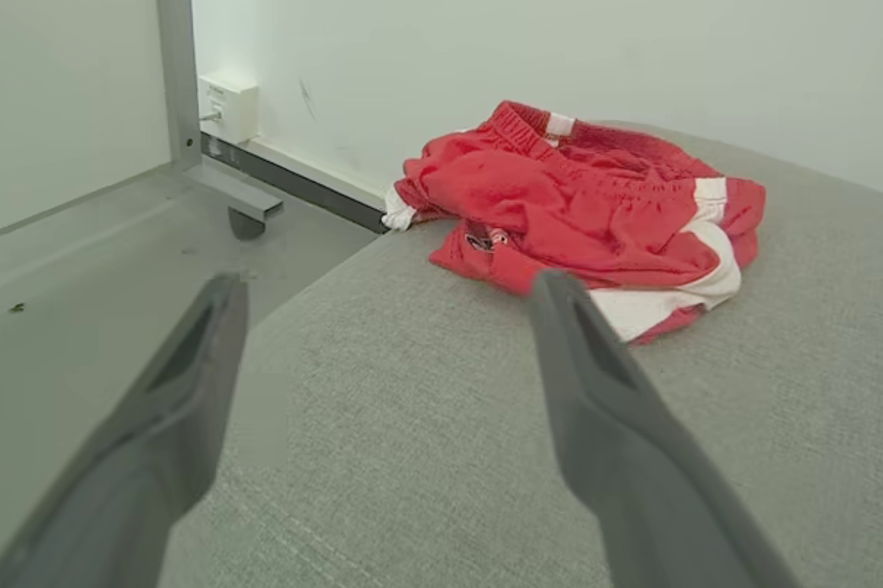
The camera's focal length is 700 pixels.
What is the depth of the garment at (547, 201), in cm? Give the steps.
Actual size ~ 18.9 cm
Edges: (422, 152), (742, 278)
Size in the image = sqrt((742 - 422)**2 + (278 - 152)**2) = 344 px
Distance = focal length * actual size / size in the image = 700 * 18.9 / 344 = 38.5 cm
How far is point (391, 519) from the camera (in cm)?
27.2
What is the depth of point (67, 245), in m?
0.931
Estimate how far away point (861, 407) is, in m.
0.300
